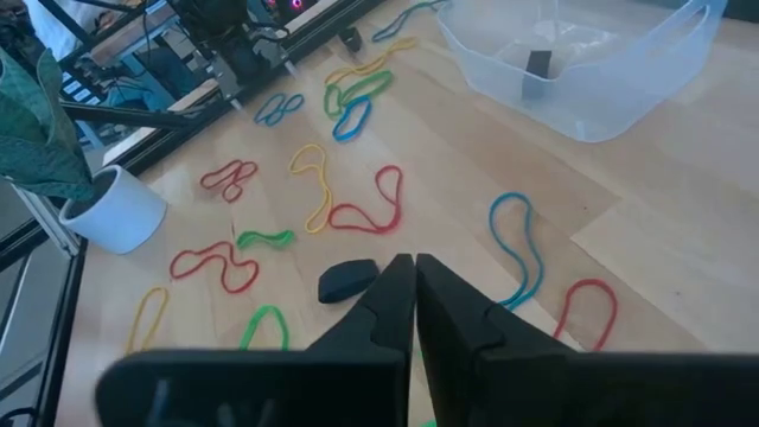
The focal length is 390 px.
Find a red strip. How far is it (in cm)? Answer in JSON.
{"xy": [202, 253], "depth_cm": 43.5}
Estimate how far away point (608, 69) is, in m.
0.249
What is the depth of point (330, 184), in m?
0.413
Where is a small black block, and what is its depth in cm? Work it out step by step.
Pixel: (346, 279)
Endpoints: (318, 292), (376, 265)
Apparent size = sqrt((376 - 318)^2 + (292 - 265)^2) = 64 px
Real size ≈ 5.1 cm
Depth = focal length * real size / apparent size = 390 * 5.1 / 64 = 31.1 cm
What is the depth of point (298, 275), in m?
0.353
